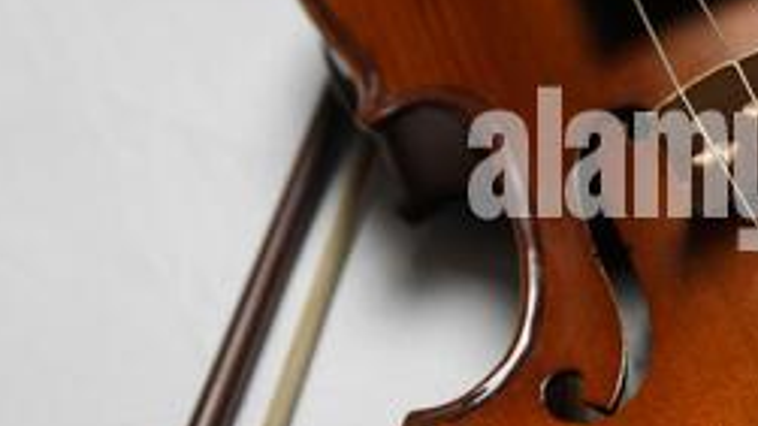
The camera sees the violin bow seen at (231, 370) at a depth of 16.1 in.
The distance between the lens and the f-hole seen at (626, 315) is 13.7 in.
